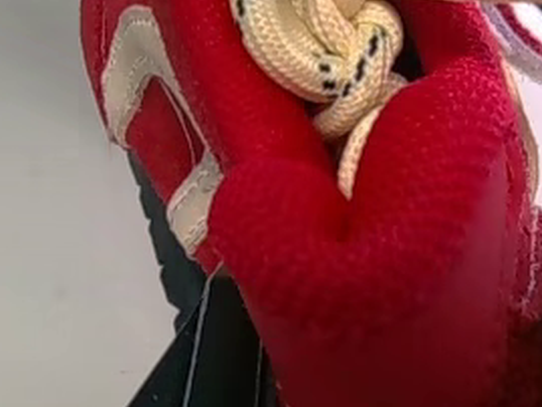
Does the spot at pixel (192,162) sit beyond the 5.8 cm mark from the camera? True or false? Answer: True.
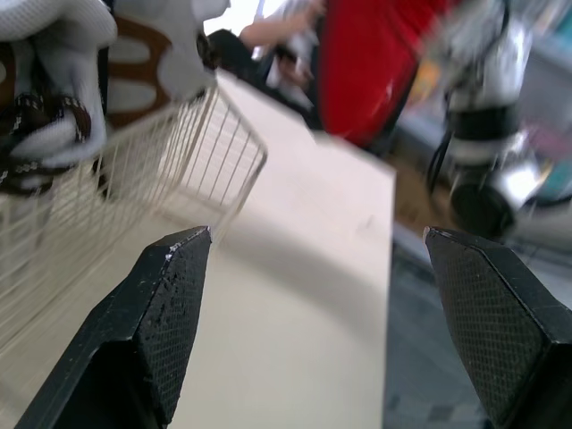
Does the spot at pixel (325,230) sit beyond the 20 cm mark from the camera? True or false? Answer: True.
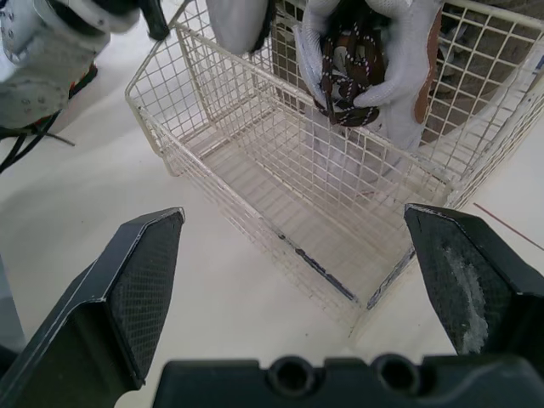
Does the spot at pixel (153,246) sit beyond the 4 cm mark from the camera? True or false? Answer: True.
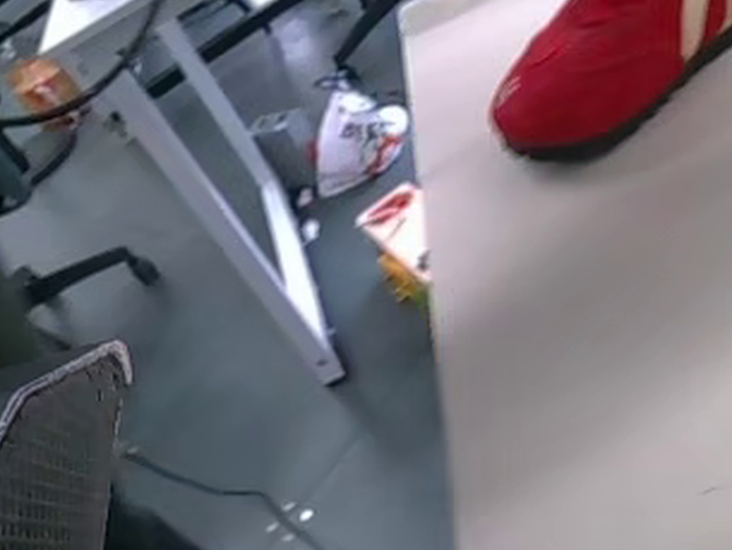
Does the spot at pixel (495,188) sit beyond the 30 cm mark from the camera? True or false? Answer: True.
